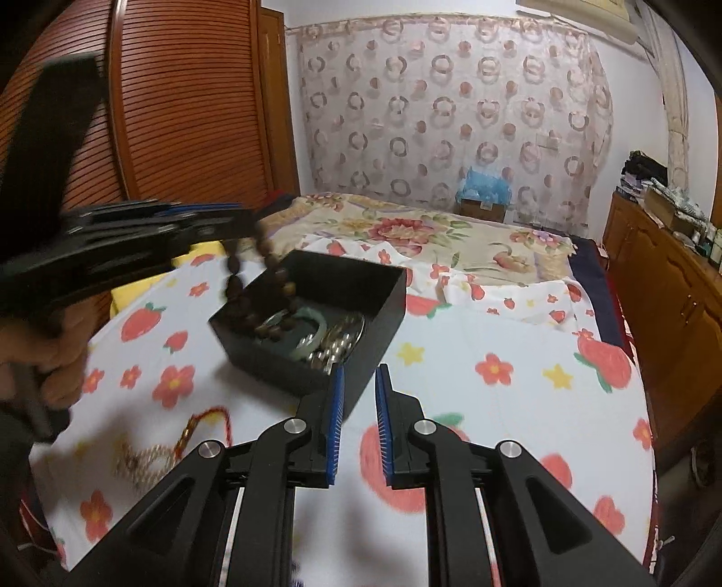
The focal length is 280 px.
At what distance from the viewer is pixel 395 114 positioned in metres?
1.629

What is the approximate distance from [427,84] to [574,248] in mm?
1418

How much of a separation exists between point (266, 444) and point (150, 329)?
1.105ft

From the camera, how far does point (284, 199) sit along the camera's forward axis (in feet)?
4.235

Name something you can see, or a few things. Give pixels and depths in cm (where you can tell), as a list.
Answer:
- pearl chain [145, 456]
- red cord bracelet [212, 422]
- black jewelry box [361, 298]: 27.7 cm
- silver bangle [348, 332]
- beads [266, 289]
- green bangle [315, 340]

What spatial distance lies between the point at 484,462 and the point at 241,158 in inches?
51.76

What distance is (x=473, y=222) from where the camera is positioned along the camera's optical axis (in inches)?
45.14

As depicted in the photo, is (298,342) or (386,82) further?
(386,82)

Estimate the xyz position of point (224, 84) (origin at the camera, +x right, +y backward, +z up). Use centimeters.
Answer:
(-56.2, -77.8, 91.4)

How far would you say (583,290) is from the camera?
664 millimetres

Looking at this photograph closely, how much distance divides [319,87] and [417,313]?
2216mm

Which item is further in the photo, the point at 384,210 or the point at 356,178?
the point at 356,178

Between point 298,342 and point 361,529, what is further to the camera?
point 298,342

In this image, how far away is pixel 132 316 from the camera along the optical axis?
0.318 meters

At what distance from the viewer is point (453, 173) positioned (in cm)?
174.2

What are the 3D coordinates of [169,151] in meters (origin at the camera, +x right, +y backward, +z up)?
(-0.671, -0.699, 0.539)

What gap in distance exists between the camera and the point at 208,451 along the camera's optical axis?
62mm

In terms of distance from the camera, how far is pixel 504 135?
142.3 cm
